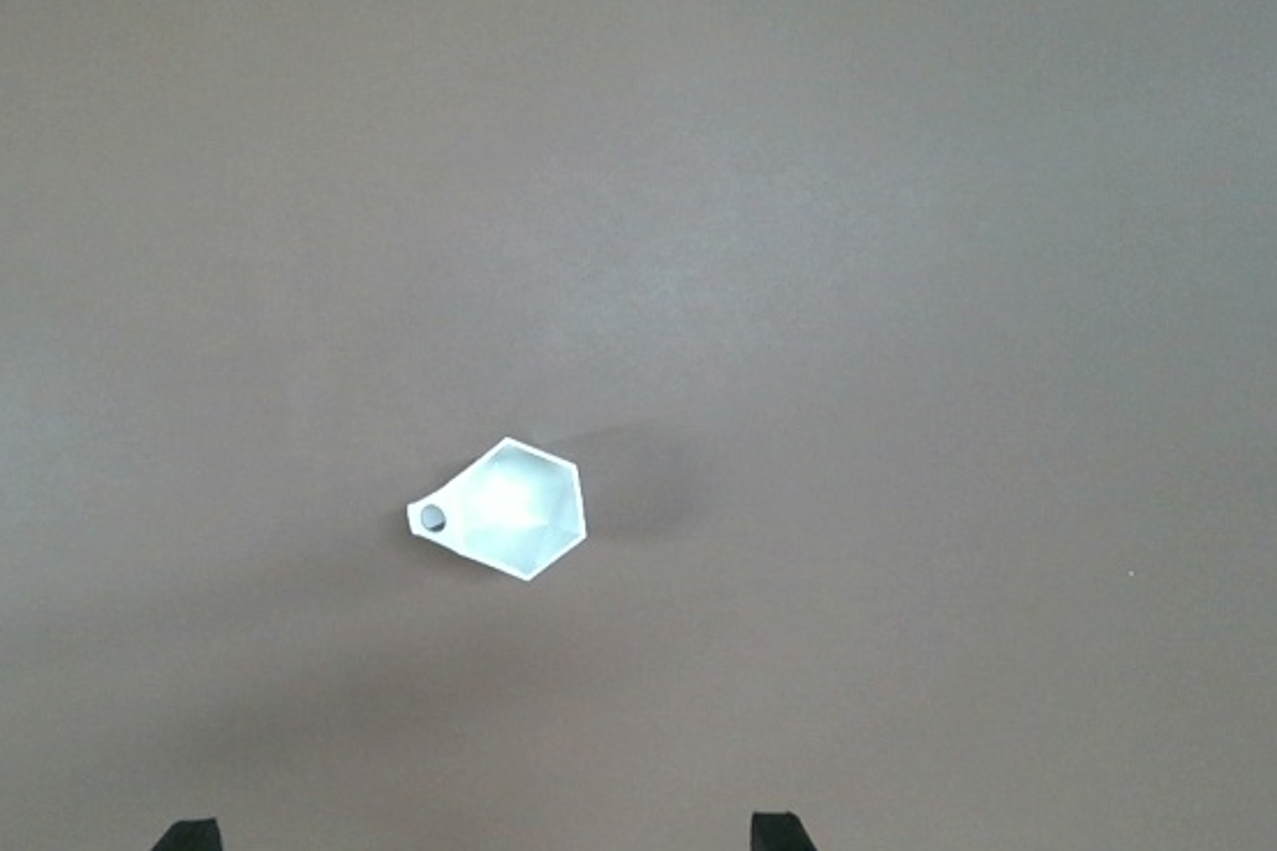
### Exceeds 4.2 cm in width: the cup seen at (507,512)? Write 1 for yes and 0 for no.
1

